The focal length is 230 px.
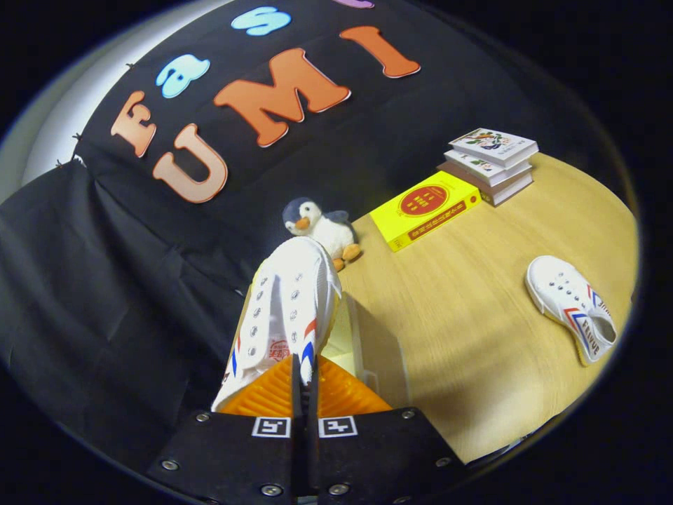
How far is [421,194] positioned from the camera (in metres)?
0.571

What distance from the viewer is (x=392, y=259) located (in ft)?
1.705

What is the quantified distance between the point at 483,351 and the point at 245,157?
0.865 m

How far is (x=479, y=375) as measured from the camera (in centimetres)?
21.9

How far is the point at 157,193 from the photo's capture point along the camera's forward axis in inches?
29.13

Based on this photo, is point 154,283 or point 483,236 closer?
point 483,236

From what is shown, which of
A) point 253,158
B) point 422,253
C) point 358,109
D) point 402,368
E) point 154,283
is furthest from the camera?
point 154,283

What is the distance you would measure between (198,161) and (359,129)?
58.7 cm

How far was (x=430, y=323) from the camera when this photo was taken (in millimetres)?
342

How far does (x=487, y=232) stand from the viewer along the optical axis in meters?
0.403

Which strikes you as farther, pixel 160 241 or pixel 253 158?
pixel 160 241

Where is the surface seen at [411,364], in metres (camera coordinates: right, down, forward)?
(0.121, 0.192, 0.301)

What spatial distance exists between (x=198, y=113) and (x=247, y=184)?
0.380m

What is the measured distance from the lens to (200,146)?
641 millimetres

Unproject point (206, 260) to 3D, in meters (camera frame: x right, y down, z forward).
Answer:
(-0.599, 0.039, 0.945)

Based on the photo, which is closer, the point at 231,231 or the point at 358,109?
the point at 358,109

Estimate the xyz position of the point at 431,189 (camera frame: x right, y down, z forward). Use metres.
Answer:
(0.260, -0.195, 0.563)

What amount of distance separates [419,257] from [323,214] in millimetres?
263

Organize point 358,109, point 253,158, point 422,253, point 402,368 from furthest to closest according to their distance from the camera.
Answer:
point 253,158 > point 358,109 > point 422,253 > point 402,368

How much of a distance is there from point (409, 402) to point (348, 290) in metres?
0.321

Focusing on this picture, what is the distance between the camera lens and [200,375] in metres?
0.731

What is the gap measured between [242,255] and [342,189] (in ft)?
1.803

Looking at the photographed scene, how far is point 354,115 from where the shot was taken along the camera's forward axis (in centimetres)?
61.3
